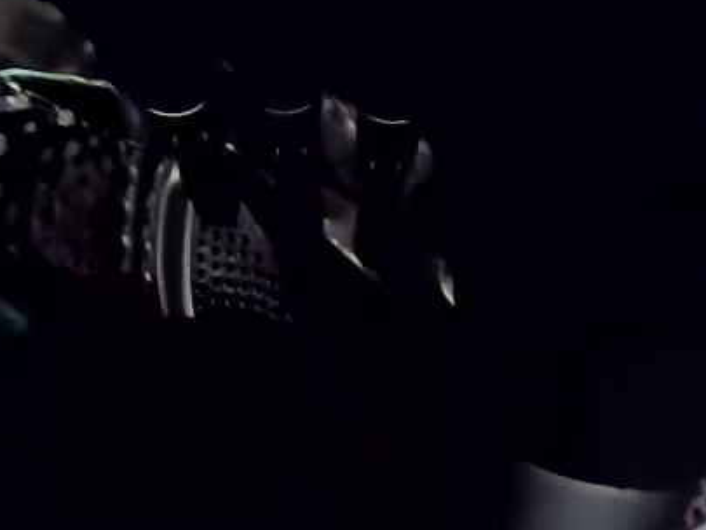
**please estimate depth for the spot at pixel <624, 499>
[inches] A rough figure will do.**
3

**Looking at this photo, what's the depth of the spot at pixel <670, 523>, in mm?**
81

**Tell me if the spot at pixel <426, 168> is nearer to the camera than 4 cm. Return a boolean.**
false

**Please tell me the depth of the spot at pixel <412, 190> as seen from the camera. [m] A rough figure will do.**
0.10

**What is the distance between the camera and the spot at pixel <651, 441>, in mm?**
76

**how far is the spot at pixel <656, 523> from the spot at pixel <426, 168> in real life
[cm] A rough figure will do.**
7

